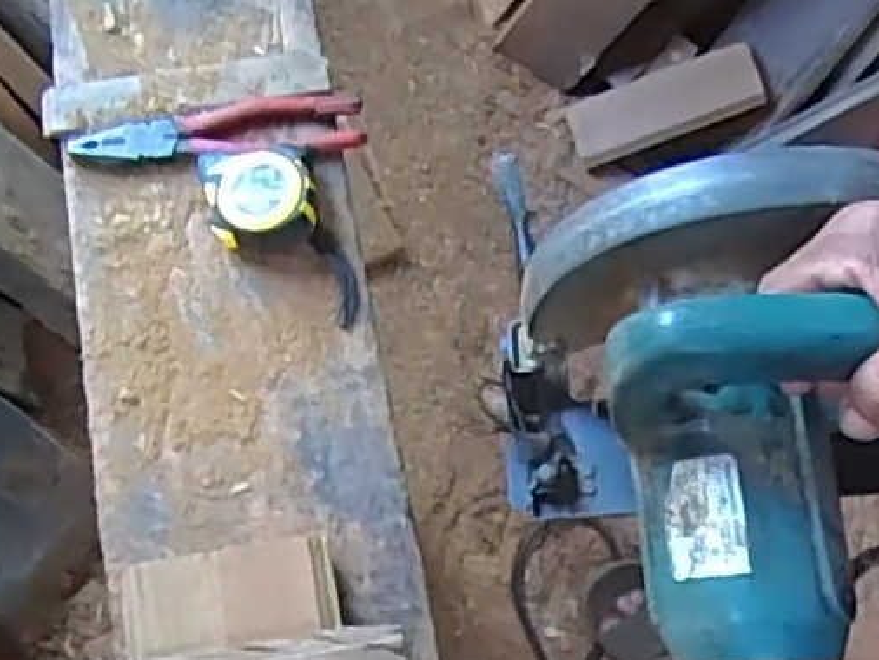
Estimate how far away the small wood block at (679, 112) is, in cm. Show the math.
Opposite edges: (572, 139), (759, 70)
Real size across the view ≈ 24.2 cm
Size in the image = √((759 - 572)² + (139 - 70)²) = 199 px
Focal length ≈ 1070 px
Distance = focal length · real size / size in the image = 1070 · 24.2 / 199 = 130.1 cm
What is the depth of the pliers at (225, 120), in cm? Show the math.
Opposite edges: (68, 154), (360, 100)
Real size across the view ≈ 20.1 cm
Size in the image = √((360 - 68)² + (154 - 100)²) = 297 px
Distance = focal length · real size / size in the image = 1070 · 20.1 / 297 = 72.4 cm
